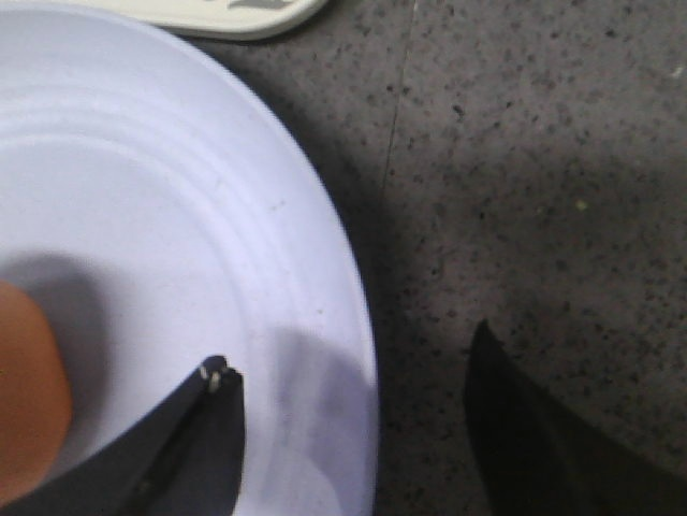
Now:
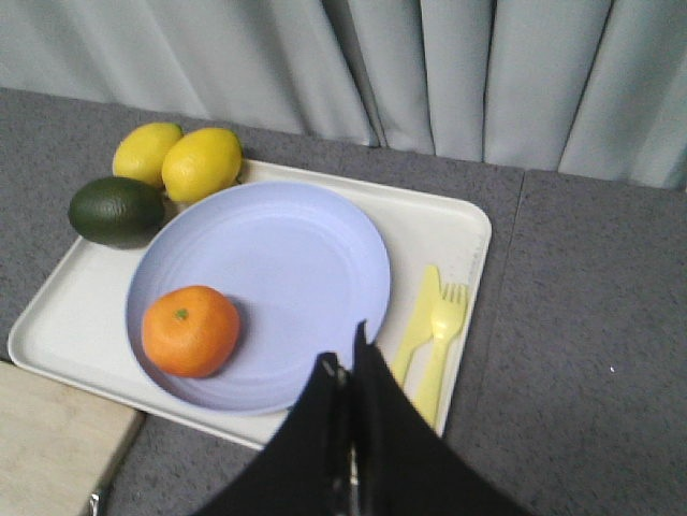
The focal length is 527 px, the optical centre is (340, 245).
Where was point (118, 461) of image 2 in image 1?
out of view
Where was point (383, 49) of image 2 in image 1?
out of view
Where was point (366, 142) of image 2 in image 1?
out of view
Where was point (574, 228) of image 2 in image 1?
out of view
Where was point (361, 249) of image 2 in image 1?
out of view
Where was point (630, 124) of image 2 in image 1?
out of view
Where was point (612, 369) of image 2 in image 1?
out of view
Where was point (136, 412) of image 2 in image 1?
out of view
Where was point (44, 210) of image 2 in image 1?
out of view
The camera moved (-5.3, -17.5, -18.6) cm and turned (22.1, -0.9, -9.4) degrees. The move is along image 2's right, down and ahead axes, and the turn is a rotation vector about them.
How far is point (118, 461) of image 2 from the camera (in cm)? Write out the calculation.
Same point in image 1: out of view, so can't triangulate
Depth ≈ 40.1 cm
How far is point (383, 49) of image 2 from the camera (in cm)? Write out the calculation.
Same point in image 1: out of view, so can't triangulate
Depth ≈ 44.5 cm
